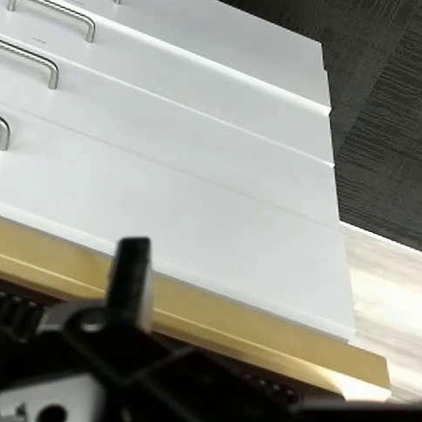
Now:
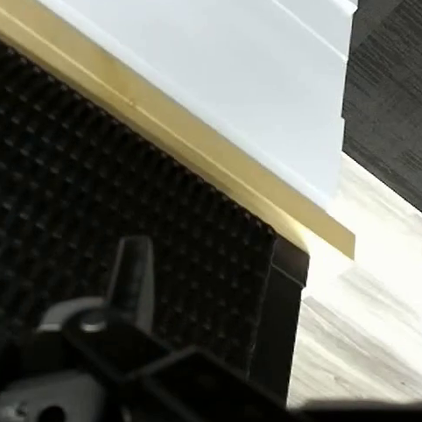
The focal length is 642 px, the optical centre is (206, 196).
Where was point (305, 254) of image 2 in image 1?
[339, 394]
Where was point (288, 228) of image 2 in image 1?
[312, 374]
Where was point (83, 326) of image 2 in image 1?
on the gripper
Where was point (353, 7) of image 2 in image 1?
[326, 108]
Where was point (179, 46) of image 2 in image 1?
[158, 217]
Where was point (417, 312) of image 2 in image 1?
out of view
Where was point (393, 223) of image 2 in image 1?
out of view
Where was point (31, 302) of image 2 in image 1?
out of view
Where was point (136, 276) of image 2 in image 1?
on the gripper
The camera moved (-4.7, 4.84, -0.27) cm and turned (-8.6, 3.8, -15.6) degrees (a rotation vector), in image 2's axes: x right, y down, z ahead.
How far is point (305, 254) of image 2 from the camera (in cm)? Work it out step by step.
Same point in image 1: (339, 394)
Lens distortion: small
Without the rotation = (339, 394) rotated by (8.6, -3.8, 15.6) degrees = (249, 313)
Shift in y = 313 - 254 = 59 px
Pixels from centre = 313 - 196 = 117 px
Depth = (focal length * move down - pixels from centre * move ahead) / shift = (642 * 4.84 - 117 * (-0.27)) / 59 = (3107.28 - (-31.59)) / 59 = 3138.87 / 59 = 53.2 cm
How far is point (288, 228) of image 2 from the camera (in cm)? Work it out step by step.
Same point in image 1: (312, 374)
Lens distortion: small
Without the rotation = (312, 374) rotated by (8.6, -3.8, 15.6) degrees = (230, 289)
Shift in y = 289 - 228 = 61 px
Pixels from centre = 289 - 196 = 93 px
Depth = (focal length * move down - pixels from centre * move ahead) / shift = (642 * 4.84 - 93 * (-0.27)) / 61 = (3107.28 - (-25.11)) / 61 = 3132.39 / 61 = 51.4 cm
